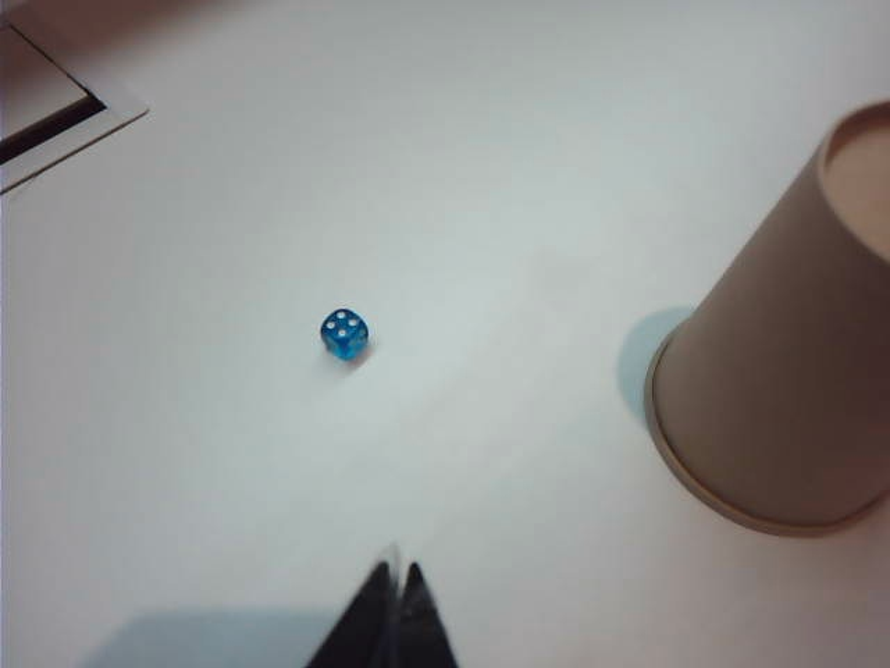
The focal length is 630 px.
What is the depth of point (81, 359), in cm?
20.8
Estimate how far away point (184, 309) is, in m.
0.219
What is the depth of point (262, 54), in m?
0.296
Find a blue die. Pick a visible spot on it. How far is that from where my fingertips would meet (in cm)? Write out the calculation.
Where the fingertips would meet: at (395, 588), depth ≈ 9.5 cm
Blue die: at (344, 330), depth ≈ 20.0 cm
Forward = object depth - fingertip depth = 20.0 - 9.5 = 10.5 cm
Right of the fingertips ≈ -2.6 cm
Down from the fingertips ≈ -4.0 cm
Total distance = √(forward² + right² + down²) = √(10.5² + (-2.6)² + (-4.0)²) = 11.5 cm
